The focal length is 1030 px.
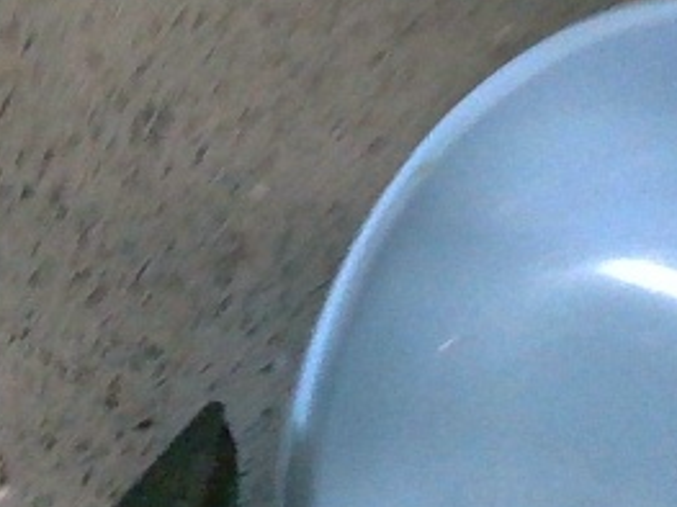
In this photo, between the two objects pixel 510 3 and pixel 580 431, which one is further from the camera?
pixel 510 3

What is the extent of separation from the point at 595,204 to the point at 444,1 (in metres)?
0.052

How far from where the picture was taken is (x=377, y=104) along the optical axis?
178 millimetres

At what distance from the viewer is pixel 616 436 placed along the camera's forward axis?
0.533 feet

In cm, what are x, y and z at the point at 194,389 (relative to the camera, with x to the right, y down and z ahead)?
(-2.2, 2.1, 16.0)

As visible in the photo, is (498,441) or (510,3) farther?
(510,3)

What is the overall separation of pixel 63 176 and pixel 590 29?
8.3 centimetres

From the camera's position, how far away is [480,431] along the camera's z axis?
15.6 centimetres

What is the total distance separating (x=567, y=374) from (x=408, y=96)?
2.18 inches

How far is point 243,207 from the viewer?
0.549 feet

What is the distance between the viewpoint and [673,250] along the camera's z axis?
0.551 ft

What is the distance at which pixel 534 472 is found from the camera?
0.517ft

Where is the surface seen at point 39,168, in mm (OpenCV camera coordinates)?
(-46, -13, 159)

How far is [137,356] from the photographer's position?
15.8cm

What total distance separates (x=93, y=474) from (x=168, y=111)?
58 mm

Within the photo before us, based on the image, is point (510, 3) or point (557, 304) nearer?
point (557, 304)

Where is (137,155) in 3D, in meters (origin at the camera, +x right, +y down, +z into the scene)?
(-0.032, -0.016, 0.164)

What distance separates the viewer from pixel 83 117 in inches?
6.39

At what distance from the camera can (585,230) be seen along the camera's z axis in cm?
16.1

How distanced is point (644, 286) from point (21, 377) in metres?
0.099
